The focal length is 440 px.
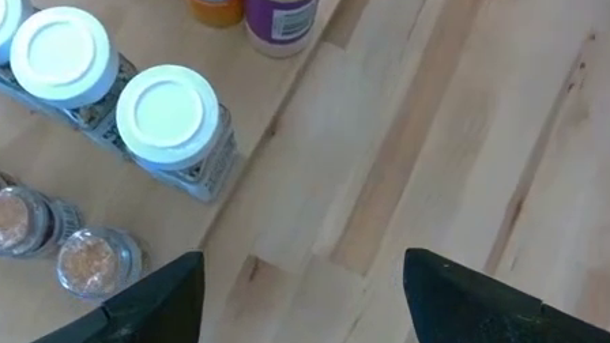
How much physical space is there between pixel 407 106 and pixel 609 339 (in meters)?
0.314

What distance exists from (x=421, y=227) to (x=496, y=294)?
275mm

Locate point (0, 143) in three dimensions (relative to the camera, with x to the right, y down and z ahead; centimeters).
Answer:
(-20.8, -2.0, 28.2)

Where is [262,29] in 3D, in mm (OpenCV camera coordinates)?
(-28, -90, 281)

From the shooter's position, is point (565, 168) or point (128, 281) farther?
point (565, 168)

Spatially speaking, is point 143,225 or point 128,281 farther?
point 143,225

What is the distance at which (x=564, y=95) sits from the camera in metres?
0.384

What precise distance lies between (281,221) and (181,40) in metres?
0.151

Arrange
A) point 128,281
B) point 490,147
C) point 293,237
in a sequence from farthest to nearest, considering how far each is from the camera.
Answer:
1. point 490,147
2. point 293,237
3. point 128,281

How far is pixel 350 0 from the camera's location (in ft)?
1.250

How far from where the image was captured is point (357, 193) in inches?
13.74

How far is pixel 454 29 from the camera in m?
0.386

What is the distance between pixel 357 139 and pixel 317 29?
91 millimetres

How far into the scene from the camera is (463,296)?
8.1cm

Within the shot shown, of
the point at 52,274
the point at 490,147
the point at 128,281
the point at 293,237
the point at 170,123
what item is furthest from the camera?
the point at 490,147

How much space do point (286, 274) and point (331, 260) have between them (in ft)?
0.117

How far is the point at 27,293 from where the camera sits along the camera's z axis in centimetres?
26.6

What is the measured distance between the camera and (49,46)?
190mm

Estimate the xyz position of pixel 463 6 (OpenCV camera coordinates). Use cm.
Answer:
(13.2, -13.9, 39.1)

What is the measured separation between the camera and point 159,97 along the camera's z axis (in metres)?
0.191

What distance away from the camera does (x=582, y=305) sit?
35.0 centimetres

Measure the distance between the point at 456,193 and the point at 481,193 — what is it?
0.064 feet

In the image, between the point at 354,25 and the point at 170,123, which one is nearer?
the point at 170,123
